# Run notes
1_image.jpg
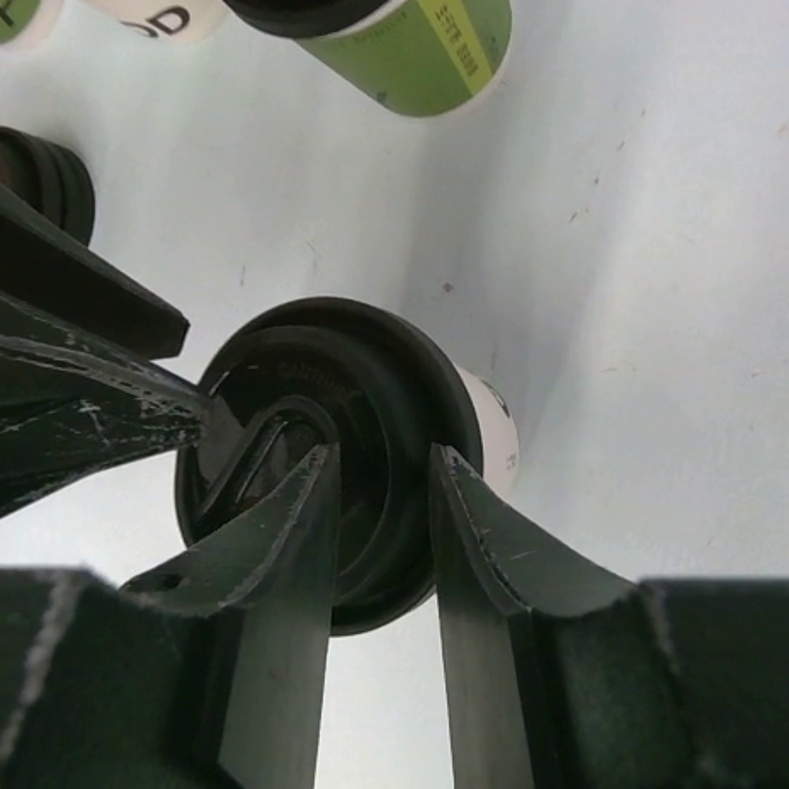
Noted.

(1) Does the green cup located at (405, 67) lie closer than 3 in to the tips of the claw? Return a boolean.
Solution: false
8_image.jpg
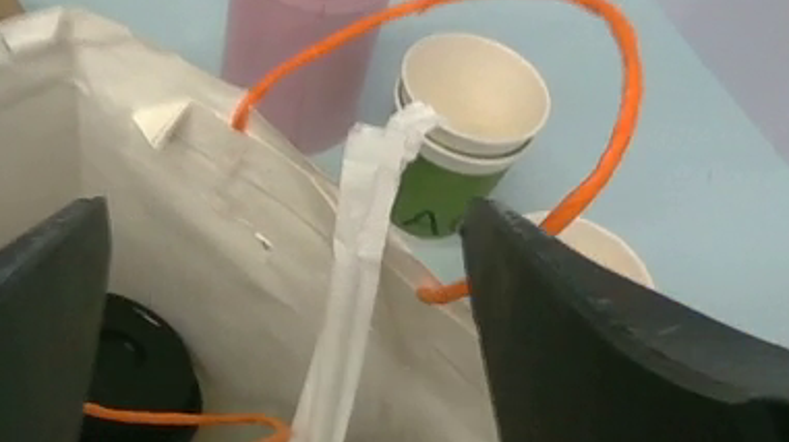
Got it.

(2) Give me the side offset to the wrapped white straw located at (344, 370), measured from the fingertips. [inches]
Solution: right by 0.6 in
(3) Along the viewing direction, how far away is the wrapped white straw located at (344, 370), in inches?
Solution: about 8.6 in
